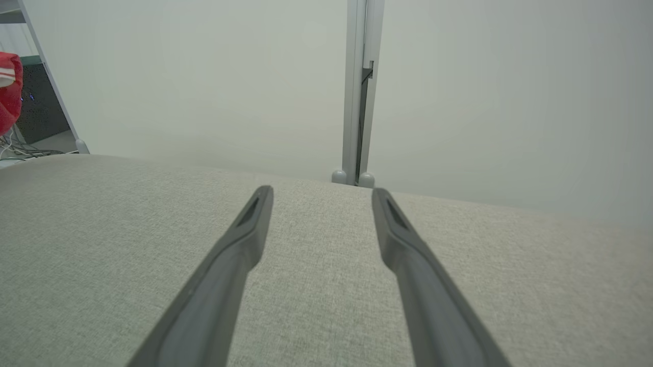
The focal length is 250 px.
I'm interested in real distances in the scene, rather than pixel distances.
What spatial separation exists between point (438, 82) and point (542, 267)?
386mm

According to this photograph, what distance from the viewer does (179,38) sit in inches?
23.08

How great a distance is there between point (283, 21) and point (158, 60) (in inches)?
14.46

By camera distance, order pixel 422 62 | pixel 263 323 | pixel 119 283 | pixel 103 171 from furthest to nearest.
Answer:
pixel 422 62 > pixel 103 171 > pixel 119 283 > pixel 263 323

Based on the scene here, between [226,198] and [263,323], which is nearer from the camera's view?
[263,323]

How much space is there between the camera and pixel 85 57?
68.9 cm

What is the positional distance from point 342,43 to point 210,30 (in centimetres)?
30.8

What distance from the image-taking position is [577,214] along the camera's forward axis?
518mm

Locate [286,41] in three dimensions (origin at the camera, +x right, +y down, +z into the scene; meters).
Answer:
(-0.080, -0.297, 0.524)

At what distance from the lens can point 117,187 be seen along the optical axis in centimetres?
32.7

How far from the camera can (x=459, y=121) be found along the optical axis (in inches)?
19.88

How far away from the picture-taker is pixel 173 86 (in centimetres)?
65.3

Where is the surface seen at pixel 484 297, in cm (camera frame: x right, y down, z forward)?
(12.0, 8.7, 18.3)

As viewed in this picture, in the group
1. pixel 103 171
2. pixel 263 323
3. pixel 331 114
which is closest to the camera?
pixel 263 323

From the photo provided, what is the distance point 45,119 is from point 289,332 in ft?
7.570

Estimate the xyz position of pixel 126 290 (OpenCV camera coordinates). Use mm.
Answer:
(-150, 83, 183)

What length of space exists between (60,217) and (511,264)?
459 millimetres

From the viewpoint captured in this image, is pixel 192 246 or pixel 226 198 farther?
pixel 226 198

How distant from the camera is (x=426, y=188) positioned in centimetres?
59.4

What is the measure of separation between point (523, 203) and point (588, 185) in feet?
0.395

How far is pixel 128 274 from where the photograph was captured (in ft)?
0.639

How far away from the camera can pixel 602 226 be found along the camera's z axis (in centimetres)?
26.8

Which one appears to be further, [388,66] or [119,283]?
[388,66]
